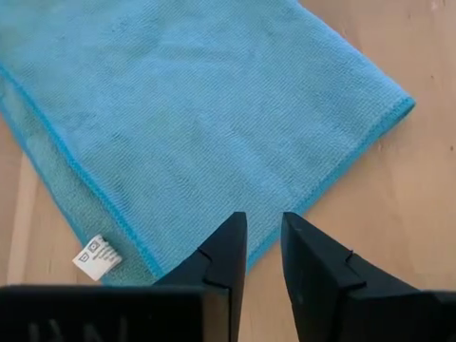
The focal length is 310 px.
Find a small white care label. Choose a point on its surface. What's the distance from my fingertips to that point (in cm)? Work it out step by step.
Where the fingertips would meet: at (265, 228), depth ~ 11.0 cm
Small white care label: at (97, 256), depth ~ 18.1 cm
Forward = object depth - fingertip depth = 18.1 - 11.0 = 7.1 cm
Right of the fingertips ~ -9.2 cm
Down from the fingertips ~ 3.0 cm
Total distance = sqrt(forward**2 + right**2 + down**2) = sqrt(7.1**2 + (-9.2)**2 + 3.0**2) = 12.0 cm
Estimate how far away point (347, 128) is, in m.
0.18
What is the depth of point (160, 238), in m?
0.18
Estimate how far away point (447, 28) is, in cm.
19.8
